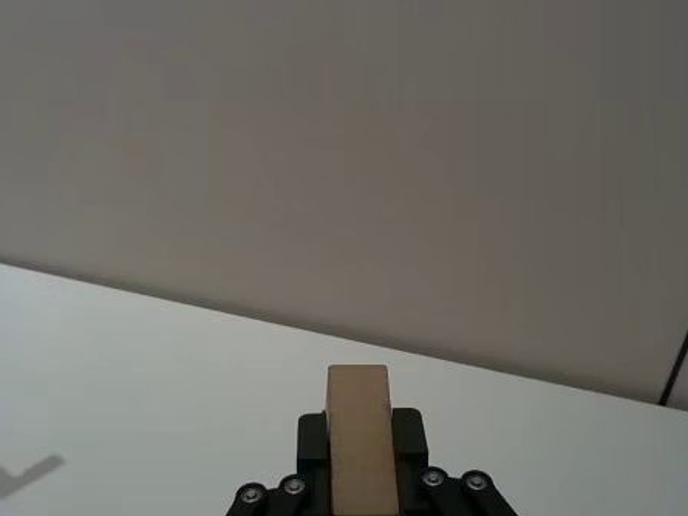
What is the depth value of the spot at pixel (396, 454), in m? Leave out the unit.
0.158
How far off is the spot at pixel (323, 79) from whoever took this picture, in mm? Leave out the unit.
349
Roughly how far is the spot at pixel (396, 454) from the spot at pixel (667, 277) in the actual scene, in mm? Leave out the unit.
252
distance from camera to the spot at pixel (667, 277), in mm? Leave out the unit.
342
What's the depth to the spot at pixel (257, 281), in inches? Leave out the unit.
17.8
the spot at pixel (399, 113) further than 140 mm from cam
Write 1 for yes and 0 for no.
1
